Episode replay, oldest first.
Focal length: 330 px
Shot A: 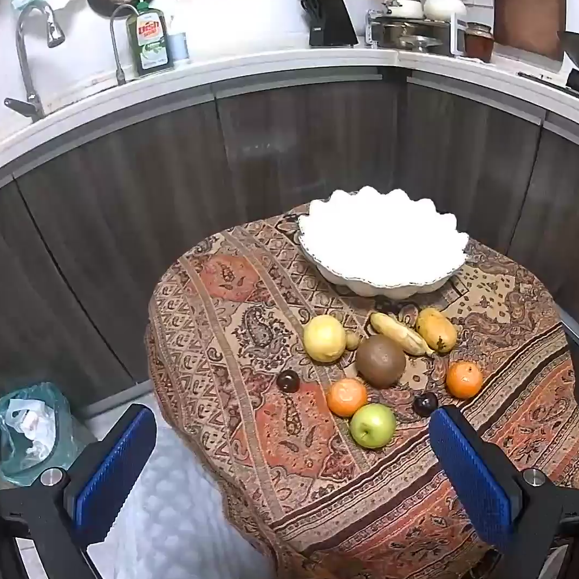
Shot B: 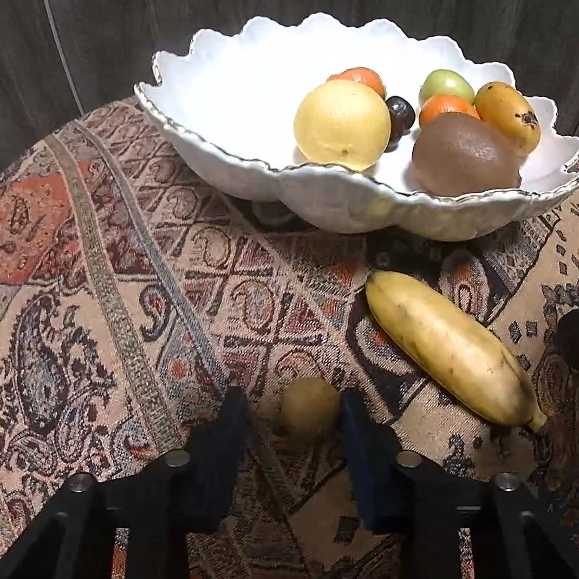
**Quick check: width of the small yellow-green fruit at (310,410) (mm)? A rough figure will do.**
22mm

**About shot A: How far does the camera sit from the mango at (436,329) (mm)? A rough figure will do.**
410mm

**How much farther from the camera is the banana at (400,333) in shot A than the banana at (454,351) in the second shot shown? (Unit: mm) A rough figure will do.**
308mm

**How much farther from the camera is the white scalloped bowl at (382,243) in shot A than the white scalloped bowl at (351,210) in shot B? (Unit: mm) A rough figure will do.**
474mm

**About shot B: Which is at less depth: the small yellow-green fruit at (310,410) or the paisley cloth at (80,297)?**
the small yellow-green fruit

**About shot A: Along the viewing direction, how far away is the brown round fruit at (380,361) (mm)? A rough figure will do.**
375mm

